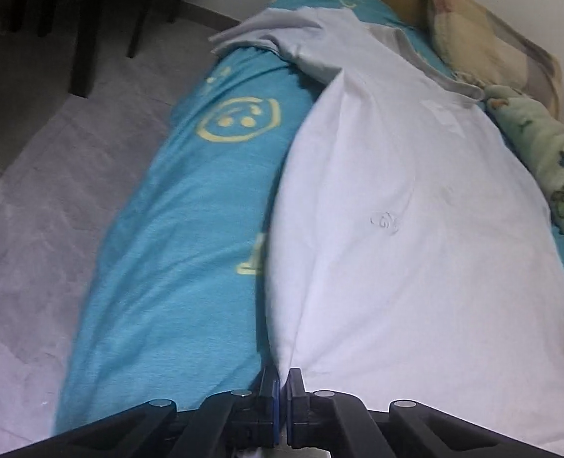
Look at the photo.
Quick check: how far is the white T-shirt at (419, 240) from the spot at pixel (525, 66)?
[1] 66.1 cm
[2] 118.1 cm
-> 2
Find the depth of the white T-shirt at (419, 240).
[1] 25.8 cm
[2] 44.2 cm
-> 1
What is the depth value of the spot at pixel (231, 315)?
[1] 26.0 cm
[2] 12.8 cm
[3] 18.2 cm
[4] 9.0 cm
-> 3
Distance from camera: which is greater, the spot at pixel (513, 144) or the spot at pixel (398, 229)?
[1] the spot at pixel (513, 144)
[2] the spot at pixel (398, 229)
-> 1
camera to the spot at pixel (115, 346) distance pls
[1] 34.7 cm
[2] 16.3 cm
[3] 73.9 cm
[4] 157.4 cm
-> 2
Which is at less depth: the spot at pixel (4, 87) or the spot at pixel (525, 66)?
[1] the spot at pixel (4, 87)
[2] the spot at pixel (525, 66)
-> 1
